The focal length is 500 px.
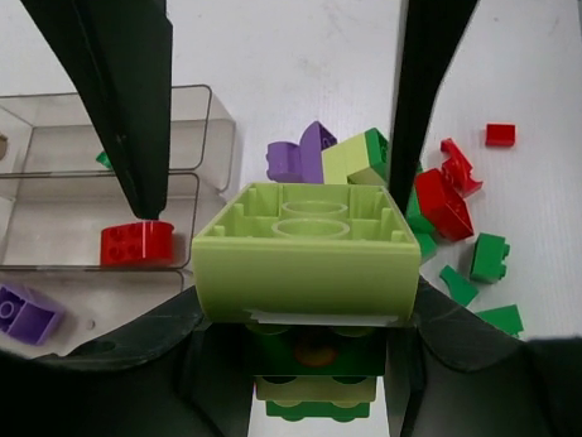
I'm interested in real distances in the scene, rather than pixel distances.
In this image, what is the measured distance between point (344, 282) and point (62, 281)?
1.484ft

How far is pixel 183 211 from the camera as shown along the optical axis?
46.2cm

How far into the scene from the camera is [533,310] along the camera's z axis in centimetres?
36.2

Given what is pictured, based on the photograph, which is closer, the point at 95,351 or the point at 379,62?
the point at 95,351

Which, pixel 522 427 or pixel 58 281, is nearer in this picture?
pixel 522 427

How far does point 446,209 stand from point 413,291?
0.283m

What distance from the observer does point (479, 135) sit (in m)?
0.410

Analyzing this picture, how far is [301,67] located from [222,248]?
1.409 feet

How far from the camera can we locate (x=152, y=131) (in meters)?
0.139

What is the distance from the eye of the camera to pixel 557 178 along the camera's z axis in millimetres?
383

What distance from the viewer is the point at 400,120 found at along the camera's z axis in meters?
0.117

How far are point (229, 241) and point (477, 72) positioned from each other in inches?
16.40

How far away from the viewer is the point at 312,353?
4.13 inches

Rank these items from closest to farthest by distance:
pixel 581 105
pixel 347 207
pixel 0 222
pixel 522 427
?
1. pixel 522 427
2. pixel 347 207
3. pixel 581 105
4. pixel 0 222

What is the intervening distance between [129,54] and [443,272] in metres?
0.307

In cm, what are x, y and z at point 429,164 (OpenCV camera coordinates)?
(11.9, -4.6, 41.4)

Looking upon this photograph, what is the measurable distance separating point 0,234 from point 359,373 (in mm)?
483

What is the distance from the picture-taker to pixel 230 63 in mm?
496

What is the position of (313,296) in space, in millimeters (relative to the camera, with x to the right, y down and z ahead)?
(4, 12, 76)

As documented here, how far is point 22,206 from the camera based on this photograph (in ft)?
1.662

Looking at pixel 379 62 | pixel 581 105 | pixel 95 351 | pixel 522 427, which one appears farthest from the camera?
pixel 379 62

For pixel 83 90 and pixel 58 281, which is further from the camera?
pixel 58 281

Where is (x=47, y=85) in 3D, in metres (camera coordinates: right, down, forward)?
(-0.259, -0.143, 0.545)
